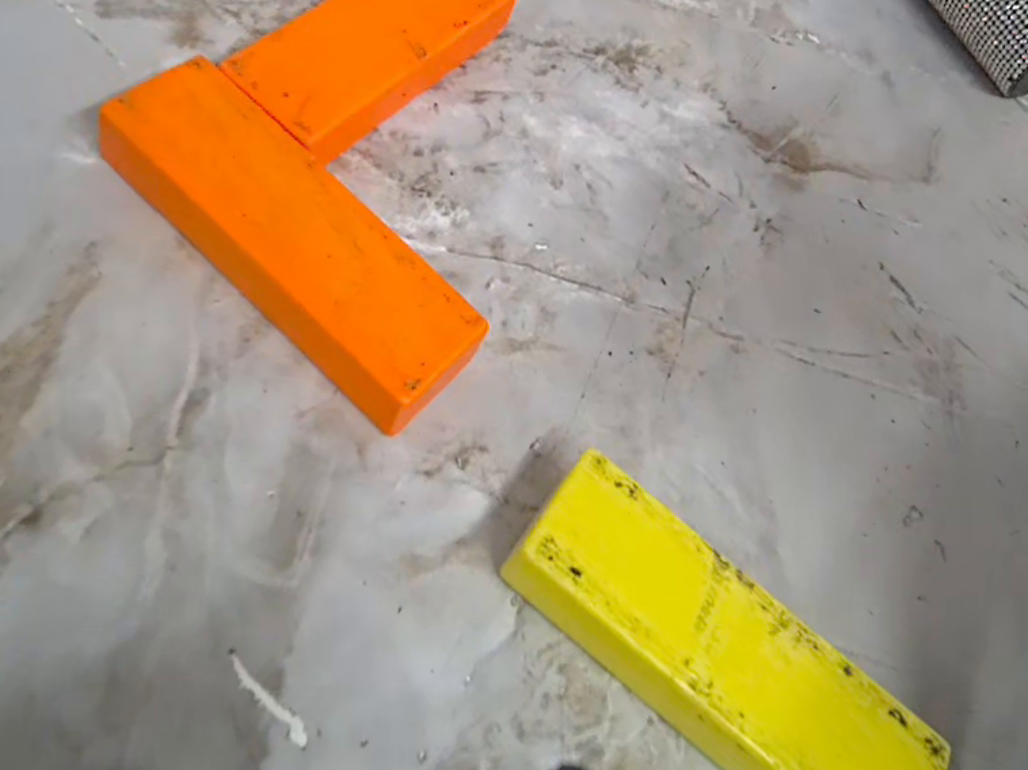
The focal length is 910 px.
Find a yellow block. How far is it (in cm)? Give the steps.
Position in the image: (818, 742)
Endpoints: (691, 740), (795, 617)
Apparent size = √((795 - 691)² + (740 - 617)²) = 161 px
Real size ≈ 3.1 cm
Distance = focal length · real size / apparent size = 910 · 3.1 / 161 = 17.5 cm
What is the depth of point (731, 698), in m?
0.17
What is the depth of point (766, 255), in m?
0.26
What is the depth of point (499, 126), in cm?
24.8
